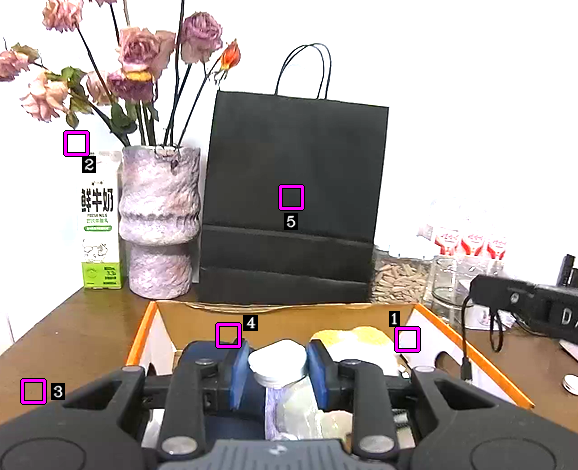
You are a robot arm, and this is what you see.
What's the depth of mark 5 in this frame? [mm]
477 millimeters
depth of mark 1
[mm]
399 millimeters
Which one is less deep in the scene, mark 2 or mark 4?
Mark 4
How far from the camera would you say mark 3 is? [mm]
245 millimeters
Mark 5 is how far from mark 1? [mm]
251 millimeters
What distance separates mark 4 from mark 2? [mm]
498 millimeters
